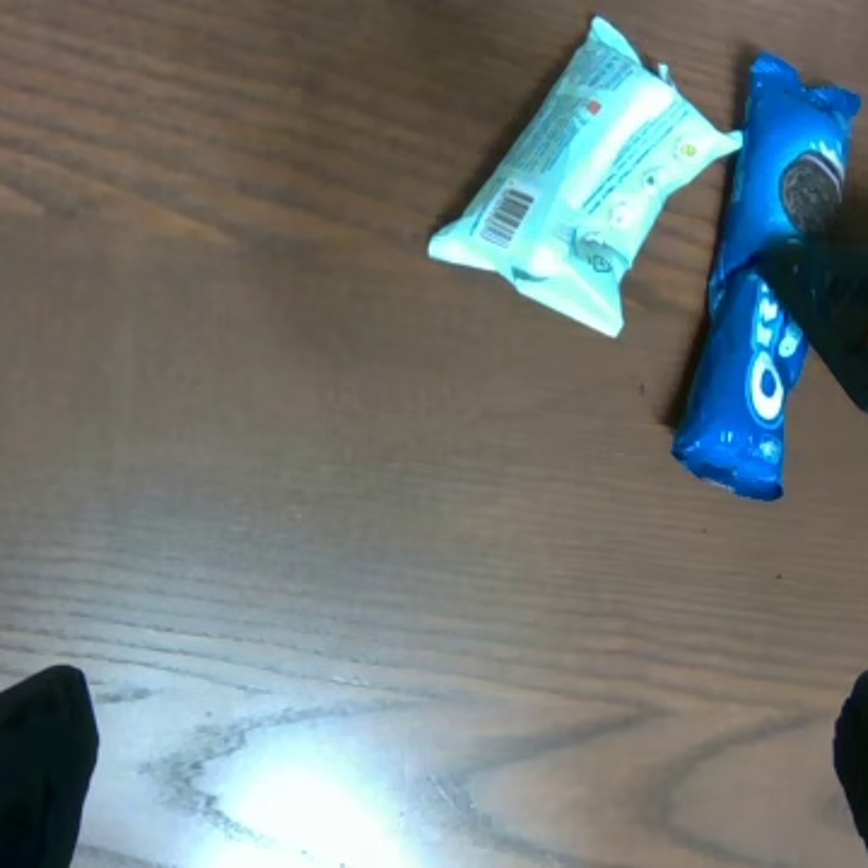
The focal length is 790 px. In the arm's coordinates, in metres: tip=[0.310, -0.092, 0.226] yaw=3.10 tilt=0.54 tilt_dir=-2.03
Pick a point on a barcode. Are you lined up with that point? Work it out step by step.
Barcode: pixel (507, 215)
Going straight down, the gripper lands at: (326, 534)
Offset right in the image ≈ 0.066 m
Offset up in the image ≈ 0.128 m
Image right, in the arm's axes = (cos(yaw), sin(yaw)) = (cos(3.10), sin(3.10)) = (-0.999, 0.042)
Image up, in the arm's axes = (-sin(yaw), cos(yaw)) = (-0.042, -0.999)
Move = offset right * image right + offset up * image up = 0.066 * (-0.999, 0.042) + 0.128 * (-0.042, -0.999) = (-0.071, -0.125) m
Goal = tip + move = (0.310, -0.092) + (-0.071, -0.125) = (0.239, -0.217) m
Distance to move = sqrt((-0.071)^2 + (-0.125)^2) = 0.144 m
Lined up (within 0.02 m)? 0.144 >= 0.02, so no
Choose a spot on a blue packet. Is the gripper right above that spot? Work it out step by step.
Blue packet: pixel (789, 165)
Going straight down, the gripper lands at: (326, 534)
Offset right in the image ≈ 0.191 m
Offset up in the image ≈ 0.159 m
Image right, in the arm's axes = (cos(yaw), sin(yaw)) = (cos(3.10), sin(3.10)) = (-0.999, 0.042)
Image up, in the arm's axes = (-sin(yaw), cos(yaw)) = (-0.042, -0.999)
Move = offset right * image right + offset up * image up = 0.191 * (-0.999, 0.042) + 0.159 * (-0.042, -0.999) = (-0.197, -0.151) m
Goal = tip + move = (0.310, -0.092) + (-0.197, -0.151) = (0.113, -0.243) m
Distance to move = sqrt((-0.197)^2 + (-0.151)^2) = 0.248 m
Lined up (within 0.02 m)? 0.248 >= 0.02, so no
